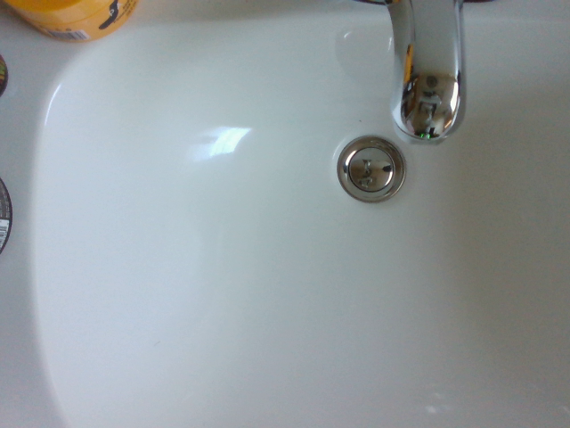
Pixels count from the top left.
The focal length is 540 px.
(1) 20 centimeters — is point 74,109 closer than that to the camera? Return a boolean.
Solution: False
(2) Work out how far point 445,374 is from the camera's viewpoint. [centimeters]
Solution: Approximately 29.9 centimeters
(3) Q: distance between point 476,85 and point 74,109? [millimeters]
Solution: Approximately 220 millimeters
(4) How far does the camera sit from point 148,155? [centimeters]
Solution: Approximately 30.2 centimeters
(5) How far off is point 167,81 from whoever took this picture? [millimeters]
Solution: Approximately 298 millimeters
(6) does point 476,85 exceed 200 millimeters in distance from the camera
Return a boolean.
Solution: True
